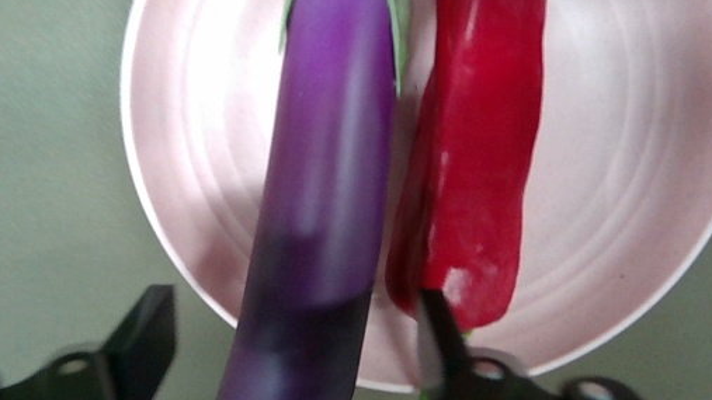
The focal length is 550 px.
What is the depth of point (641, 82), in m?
0.186
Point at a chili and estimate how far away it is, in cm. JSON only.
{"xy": [480, 162], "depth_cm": 16.2}
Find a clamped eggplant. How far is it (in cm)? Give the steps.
Position in the image: (319, 204)
Edges: (272, 137), (388, 160)
Size in pixels = √((388 − 272)² + (160 − 137)²) = 118 px
Physical size ≈ 3.3 cm
Distance = focal length × physical size / size in pixels = 550 × 3.3 / 118 = 15.4 cm
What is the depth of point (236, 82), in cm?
19.1
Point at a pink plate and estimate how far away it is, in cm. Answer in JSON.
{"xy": [662, 63], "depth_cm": 18.1}
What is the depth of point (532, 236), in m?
0.202
